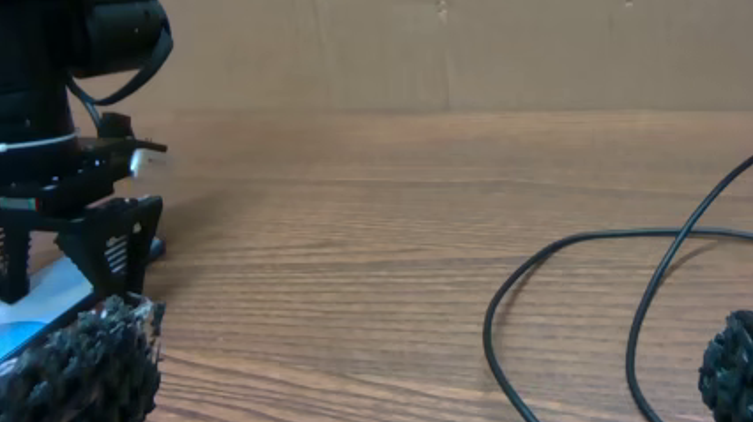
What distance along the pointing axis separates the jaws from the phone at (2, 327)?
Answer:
Approximately 22.2 centimetres.
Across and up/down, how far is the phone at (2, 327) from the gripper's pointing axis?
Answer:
Move 30.2 centimetres to the left and 21.1 centimetres down.
